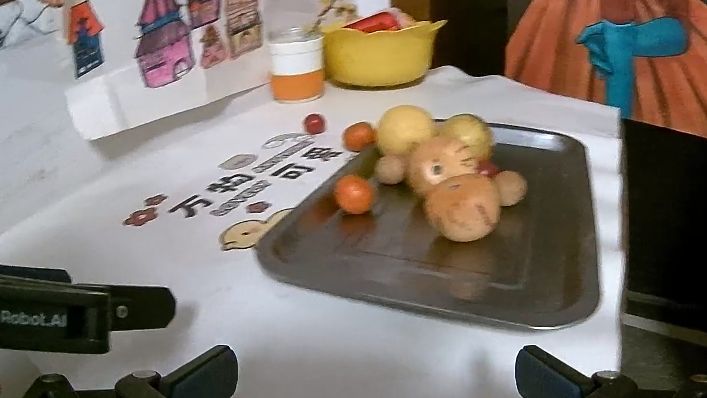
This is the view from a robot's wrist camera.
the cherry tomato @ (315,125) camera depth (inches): 18.3
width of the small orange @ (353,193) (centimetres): 3.0
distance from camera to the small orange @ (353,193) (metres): 0.302
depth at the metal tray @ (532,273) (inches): 9.5
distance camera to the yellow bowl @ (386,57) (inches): 22.9
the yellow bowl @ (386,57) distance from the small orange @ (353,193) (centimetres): 36.7
